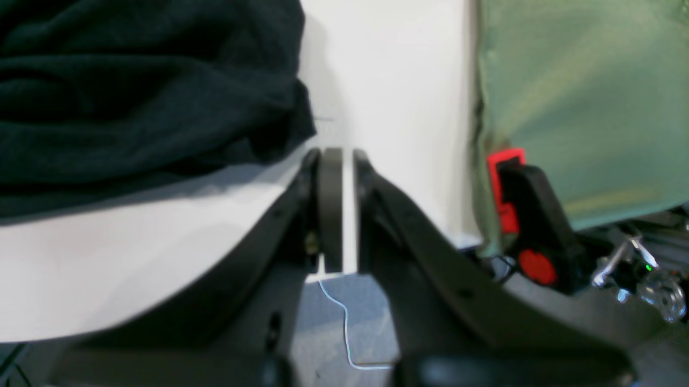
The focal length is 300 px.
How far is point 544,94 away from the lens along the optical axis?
20.9 cm

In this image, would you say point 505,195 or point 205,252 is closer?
point 205,252

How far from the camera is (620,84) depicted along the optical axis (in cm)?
23.6

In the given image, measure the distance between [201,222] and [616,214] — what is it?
12.31 inches

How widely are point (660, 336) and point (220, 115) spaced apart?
3111 millimetres

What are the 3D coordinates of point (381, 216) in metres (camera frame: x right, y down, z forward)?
(0.010, 0.007, 0.086)

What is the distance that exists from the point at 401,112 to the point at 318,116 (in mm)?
52

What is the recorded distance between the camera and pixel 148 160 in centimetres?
12.1

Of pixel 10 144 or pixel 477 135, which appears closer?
pixel 10 144

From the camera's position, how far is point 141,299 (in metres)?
0.143

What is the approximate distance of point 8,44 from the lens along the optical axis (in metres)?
0.115

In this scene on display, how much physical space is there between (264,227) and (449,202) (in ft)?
0.485

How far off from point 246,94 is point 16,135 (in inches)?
3.44

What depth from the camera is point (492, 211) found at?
0.630 feet

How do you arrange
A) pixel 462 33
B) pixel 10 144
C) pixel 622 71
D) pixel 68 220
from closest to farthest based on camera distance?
pixel 10 144, pixel 68 220, pixel 462 33, pixel 622 71

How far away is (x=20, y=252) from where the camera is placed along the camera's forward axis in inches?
4.99

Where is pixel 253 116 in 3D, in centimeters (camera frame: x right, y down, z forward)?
(-3.7, -3.2, 12.0)

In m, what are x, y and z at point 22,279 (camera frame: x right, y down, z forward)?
(-0.142, 0.038, 0.128)

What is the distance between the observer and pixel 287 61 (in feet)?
0.419

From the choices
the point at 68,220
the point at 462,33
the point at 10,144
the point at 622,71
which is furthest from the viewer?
the point at 622,71

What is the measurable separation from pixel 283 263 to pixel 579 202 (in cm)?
25.0

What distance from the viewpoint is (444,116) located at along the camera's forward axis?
0.620 feet

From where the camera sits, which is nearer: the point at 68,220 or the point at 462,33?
the point at 68,220
